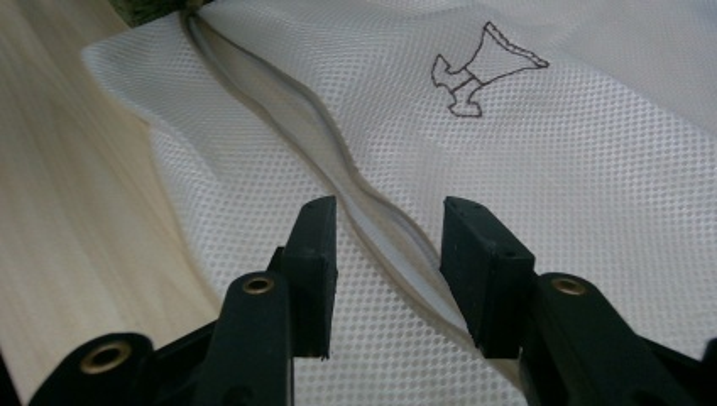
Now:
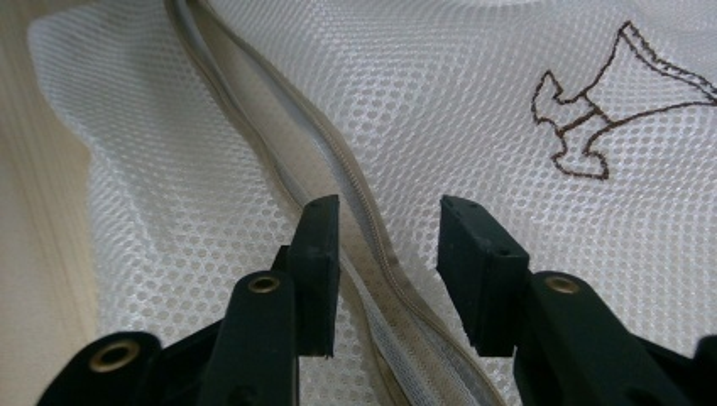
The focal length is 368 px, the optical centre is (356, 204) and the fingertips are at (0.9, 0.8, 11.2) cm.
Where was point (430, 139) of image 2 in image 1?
[370, 98]
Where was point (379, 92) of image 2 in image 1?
[337, 72]
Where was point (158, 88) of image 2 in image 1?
[185, 86]
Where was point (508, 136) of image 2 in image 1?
[418, 95]
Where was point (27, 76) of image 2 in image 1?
[85, 87]
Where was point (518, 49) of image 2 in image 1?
[418, 42]
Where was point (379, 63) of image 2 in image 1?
[335, 55]
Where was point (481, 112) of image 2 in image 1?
[399, 81]
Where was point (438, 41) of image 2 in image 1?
[369, 40]
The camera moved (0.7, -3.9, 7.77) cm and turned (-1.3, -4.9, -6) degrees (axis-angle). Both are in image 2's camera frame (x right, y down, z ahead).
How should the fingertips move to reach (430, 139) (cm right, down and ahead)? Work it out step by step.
Same point in image 1: (370, 98)
Lens distortion: small
Without the rotation = (370, 98) rotated by (1.3, 4.9, 6) degrees = (414, 92)
Parallax in y = 92 - 139 = -47 px
Pixels from centre = 92 - 204 = -112 px
Depth = (focal length × move down - pixels from centre × move ahead) / parallax = (368 × (-3.9) - (-112) × 7.77) / (-47) = (-1435.2 - (-870.24)) / (-47) = -564.96 / (-47) = 12.0 cm
Right of the camera = (x - centre x) × depth / focal length = (430 - 356) × 12.0 / 368 = 2.4 cm
Down from the camera = (y - centre y) × depth / focal length = (139 - 204) × 12.0 / 368 = -2.1 cm
From the fingertips = (right, down, depth) - fingertips = (2.4, -2.1, 12.0) - (0.9, 0.8, 11.2) = (1.5, -2.9, 0.8) cm
Between the fingers? no
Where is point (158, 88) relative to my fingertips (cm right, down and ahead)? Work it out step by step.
Same point in image 1: (185, 86)
Lens distortion: small
Without the rotation = (185, 86) rotated by (1.3, 4.9, 6) degrees = (234, 66)
Parallax in x = 234 - 158 = 76 px
Pixels from centre = 234 - 356 = -122 px
Depth = (focal length × move right - pixels from centre × move ahead) / parallax = (368 × 0.7 - (-122) × 7.77) / 76 = (257.6 - (-947.94)) / 76 = 1205.54 / 76 = 15.9 cm
Right of the camera = (x - centre x) × depth / focal length = (158 - 356) × 15.9 / 368 = -8.6 cm
Down from the camera = (y - centre y) × depth / focal length = (88 - 204) × 15.9 / 368 = -5.0 cm
From the fingertips = (right, down, depth) - fingertips = (-8.6, -5.0, 15.9) - (0.9, 0.8, 11.2) = (-9.5, -5.8, 4.7) cm
Between the fingers? no
